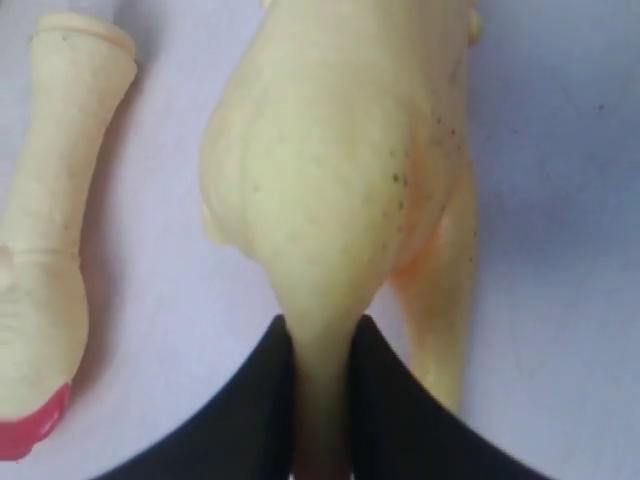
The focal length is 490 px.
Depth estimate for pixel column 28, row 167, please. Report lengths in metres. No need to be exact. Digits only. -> 0.19
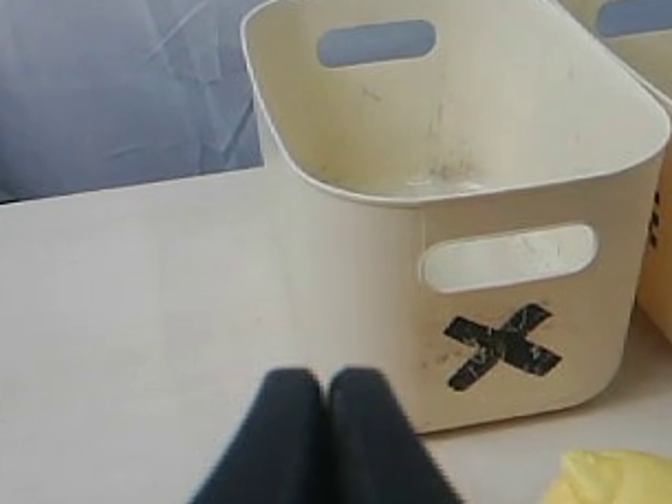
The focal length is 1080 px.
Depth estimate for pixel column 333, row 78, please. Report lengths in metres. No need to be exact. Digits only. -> 0.66
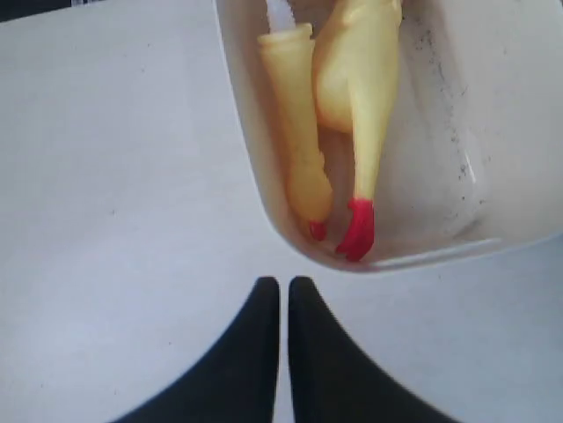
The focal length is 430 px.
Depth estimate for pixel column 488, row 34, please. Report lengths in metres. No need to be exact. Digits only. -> 0.31
